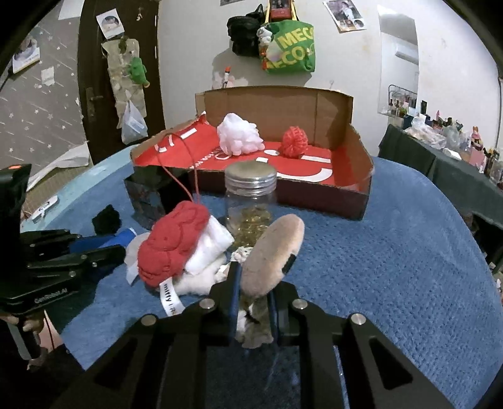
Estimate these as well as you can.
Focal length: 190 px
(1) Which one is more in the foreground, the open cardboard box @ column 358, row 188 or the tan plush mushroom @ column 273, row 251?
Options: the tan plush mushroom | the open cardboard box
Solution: the tan plush mushroom
